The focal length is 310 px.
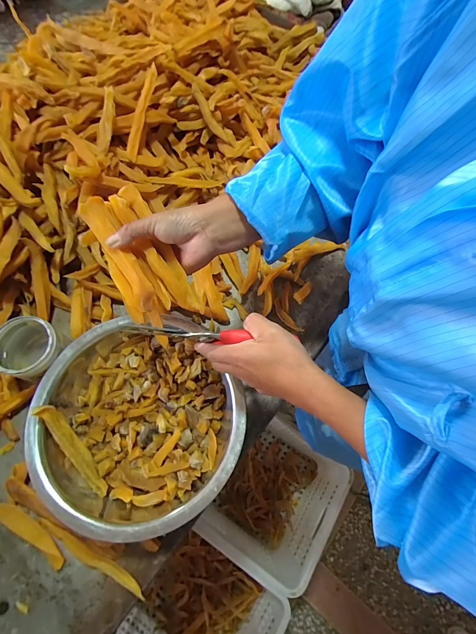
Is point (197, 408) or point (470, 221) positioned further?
point (197, 408)

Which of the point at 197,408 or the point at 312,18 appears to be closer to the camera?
the point at 197,408

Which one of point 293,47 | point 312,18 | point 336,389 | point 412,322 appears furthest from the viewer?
point 312,18

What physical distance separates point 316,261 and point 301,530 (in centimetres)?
83.8

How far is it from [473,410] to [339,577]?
1170 mm

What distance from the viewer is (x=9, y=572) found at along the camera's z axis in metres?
0.389

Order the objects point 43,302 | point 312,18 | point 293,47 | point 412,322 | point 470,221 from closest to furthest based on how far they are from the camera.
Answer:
point 470,221
point 412,322
point 43,302
point 293,47
point 312,18

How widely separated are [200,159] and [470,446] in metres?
0.620

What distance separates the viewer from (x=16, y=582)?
0.386 meters

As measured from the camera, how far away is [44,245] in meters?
0.473

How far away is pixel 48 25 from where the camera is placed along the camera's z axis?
2.058ft

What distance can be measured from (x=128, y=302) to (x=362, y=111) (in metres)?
0.276

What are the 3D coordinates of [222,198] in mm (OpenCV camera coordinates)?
(-16, -124, 321)

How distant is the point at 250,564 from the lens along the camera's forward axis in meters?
0.774

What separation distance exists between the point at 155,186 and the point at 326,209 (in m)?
0.339

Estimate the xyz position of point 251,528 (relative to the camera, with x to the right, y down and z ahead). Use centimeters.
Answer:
(4.4, 70.7, 102.6)

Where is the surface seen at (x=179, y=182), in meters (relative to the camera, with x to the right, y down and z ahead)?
(-0.107, -0.246, 0.559)

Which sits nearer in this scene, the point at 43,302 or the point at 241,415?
the point at 241,415

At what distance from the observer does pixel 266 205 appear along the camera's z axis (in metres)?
0.302

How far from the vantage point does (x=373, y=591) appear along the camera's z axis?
1004mm

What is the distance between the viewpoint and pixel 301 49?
0.785m

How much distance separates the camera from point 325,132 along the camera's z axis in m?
0.294

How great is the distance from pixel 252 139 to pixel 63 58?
1.280 feet
